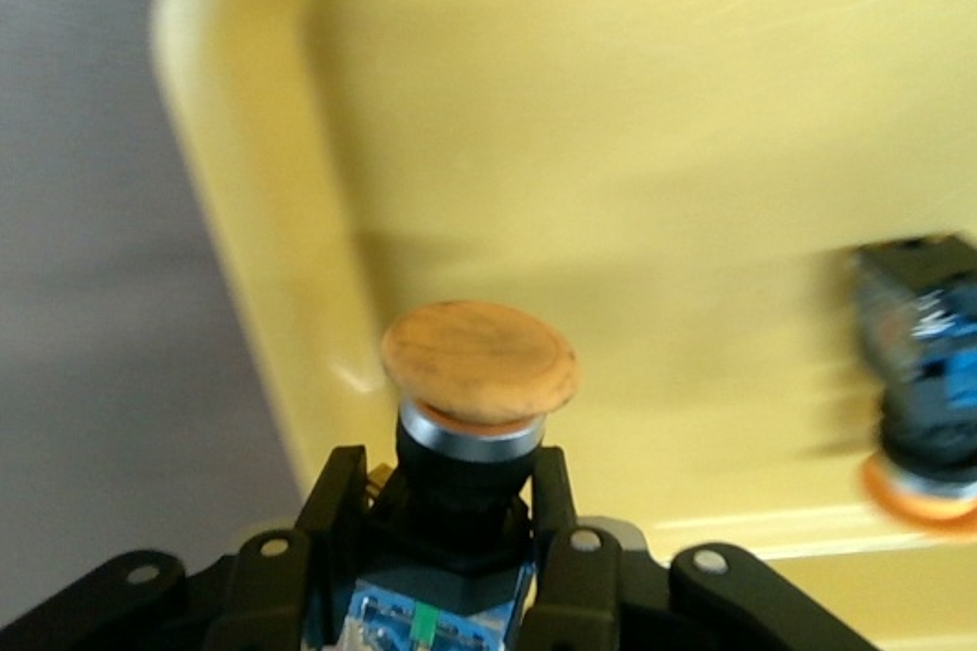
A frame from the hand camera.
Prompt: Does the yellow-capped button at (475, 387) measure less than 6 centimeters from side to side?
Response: yes

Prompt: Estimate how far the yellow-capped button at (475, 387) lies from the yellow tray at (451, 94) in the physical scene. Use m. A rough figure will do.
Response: 0.09 meters

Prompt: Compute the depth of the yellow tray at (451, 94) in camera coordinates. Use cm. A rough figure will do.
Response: 19 centimeters

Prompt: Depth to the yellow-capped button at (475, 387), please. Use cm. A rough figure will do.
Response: 13 centimeters

